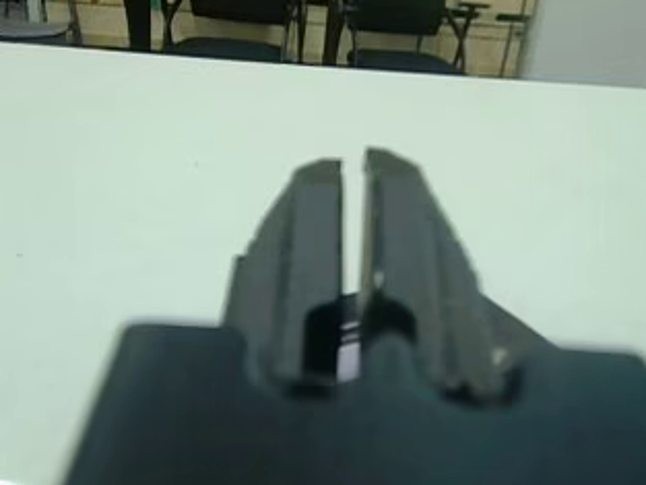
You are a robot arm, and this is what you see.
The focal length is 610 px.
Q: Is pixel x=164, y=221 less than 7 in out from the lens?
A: no
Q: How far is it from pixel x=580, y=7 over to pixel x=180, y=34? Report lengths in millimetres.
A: 1878 mm
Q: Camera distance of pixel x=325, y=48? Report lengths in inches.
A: 112.0 in
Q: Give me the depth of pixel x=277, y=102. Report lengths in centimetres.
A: 51.8 cm
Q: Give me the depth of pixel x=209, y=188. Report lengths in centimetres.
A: 33.2 cm
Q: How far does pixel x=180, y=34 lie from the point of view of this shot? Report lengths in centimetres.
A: 287.9 cm
